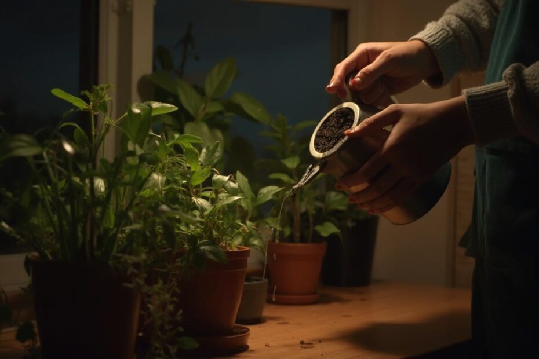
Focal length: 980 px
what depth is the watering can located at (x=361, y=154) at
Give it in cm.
~108.8 cm

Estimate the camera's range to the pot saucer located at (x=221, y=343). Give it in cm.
~114.0 cm

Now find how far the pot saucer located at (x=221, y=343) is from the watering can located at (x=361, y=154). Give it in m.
~0.276 m

